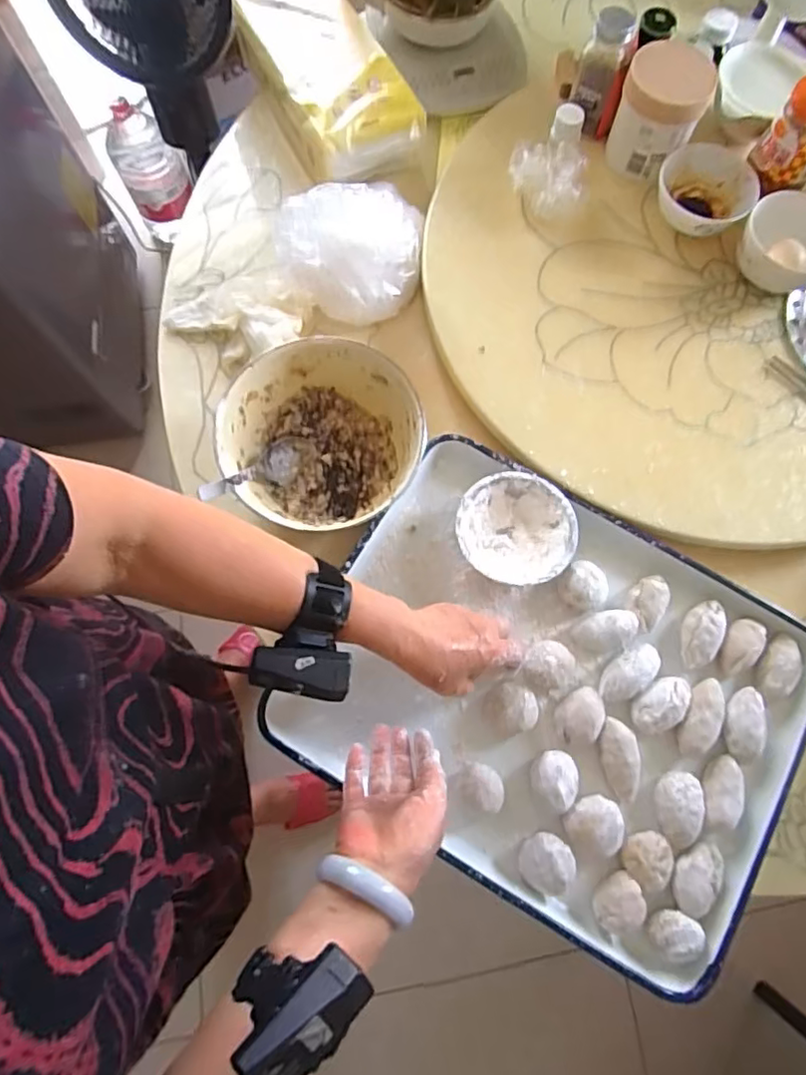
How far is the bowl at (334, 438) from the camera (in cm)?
62.0
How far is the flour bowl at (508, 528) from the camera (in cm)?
62.0
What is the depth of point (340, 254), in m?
0.64
